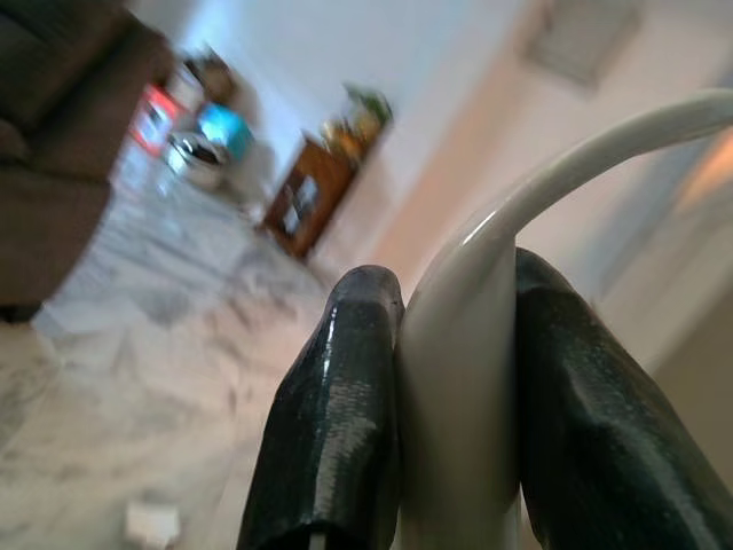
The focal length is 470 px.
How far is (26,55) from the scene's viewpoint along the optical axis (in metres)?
0.834

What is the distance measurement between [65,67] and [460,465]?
1.080 metres

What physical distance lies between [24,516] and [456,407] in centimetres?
107.4

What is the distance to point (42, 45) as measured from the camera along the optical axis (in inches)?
33.09

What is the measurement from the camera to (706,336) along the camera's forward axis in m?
0.871

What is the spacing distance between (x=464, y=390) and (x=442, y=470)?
0.013m

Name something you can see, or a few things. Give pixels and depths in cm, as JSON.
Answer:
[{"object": "white handle", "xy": [458, 379], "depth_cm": 6.6}]

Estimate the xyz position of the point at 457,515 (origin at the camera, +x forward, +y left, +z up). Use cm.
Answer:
(7.0, -1.4, -3.7)

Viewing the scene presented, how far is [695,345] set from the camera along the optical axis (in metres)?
0.874

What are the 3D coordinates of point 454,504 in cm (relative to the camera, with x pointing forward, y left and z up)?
(7.0, -1.4, -3.5)

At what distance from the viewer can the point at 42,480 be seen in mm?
888

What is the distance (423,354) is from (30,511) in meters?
1.078

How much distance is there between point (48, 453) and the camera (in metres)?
0.932

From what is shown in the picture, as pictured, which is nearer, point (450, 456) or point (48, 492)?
point (450, 456)

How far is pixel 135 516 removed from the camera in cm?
91.2

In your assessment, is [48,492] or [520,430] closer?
[520,430]

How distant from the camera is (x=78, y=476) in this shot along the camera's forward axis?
36.40 inches
